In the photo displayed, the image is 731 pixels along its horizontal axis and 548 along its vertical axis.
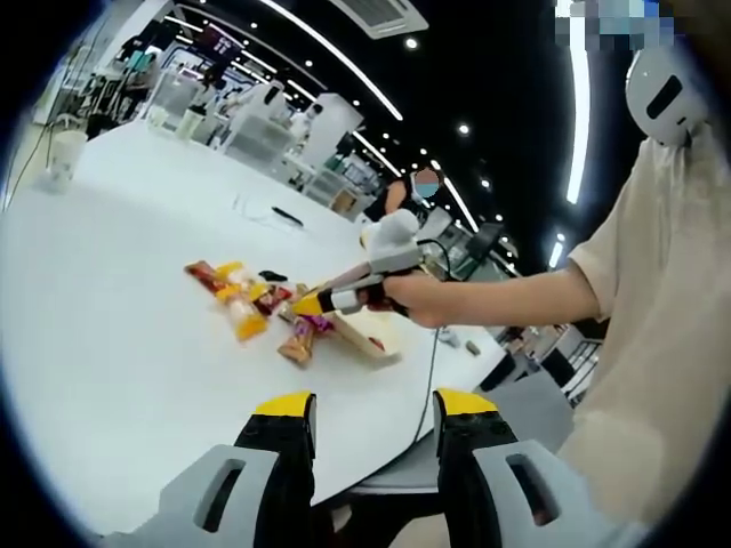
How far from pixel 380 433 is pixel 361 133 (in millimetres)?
6294

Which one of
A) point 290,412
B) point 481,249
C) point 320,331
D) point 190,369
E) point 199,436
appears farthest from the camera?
point 481,249

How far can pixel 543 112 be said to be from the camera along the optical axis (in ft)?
5.556

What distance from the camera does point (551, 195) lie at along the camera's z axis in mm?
2859

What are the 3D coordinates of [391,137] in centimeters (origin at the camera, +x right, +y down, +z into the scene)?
(50.5, -337.8, 505.6)

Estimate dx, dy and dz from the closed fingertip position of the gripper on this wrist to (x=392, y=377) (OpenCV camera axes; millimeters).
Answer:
(43, 124, 285)

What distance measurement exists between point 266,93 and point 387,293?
2423 millimetres

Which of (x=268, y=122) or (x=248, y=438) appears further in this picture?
(x=268, y=122)

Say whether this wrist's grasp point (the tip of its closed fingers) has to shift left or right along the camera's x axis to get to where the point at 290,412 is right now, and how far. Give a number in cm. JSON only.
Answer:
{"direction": "left", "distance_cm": 2.9}

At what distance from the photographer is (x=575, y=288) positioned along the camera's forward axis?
0.259 m

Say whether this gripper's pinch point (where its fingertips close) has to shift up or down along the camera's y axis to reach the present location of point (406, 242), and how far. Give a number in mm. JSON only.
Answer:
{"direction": "up", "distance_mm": 98}

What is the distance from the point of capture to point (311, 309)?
1.059ft

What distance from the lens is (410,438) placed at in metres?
0.297

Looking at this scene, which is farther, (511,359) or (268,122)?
(511,359)

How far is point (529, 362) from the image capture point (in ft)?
8.750

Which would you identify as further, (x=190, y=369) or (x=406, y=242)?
(x=406, y=242)

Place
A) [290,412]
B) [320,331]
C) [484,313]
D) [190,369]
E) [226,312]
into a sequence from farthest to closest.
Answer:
[320,331] > [484,313] > [226,312] > [190,369] > [290,412]

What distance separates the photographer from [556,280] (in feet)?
0.900

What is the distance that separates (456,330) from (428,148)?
474.5 cm

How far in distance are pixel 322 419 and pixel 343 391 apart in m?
0.066

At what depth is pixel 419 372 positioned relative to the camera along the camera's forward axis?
490 mm

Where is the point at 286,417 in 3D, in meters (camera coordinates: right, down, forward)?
(-0.033, 0.053, 0.079)

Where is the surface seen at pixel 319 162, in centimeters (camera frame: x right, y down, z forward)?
(-98.8, -228.1, 427.9)

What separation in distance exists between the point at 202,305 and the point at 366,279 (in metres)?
0.215

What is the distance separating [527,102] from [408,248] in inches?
118.35

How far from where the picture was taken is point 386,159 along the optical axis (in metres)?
5.319

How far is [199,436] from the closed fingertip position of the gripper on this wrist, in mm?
156
